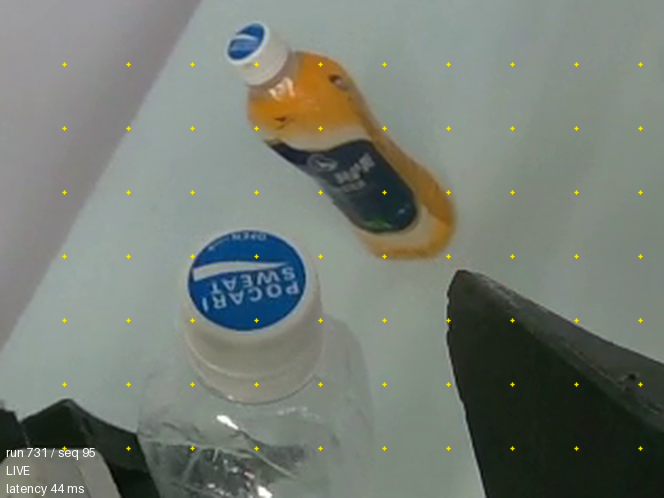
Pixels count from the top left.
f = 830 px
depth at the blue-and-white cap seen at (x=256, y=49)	442 mm
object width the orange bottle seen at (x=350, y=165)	53 mm
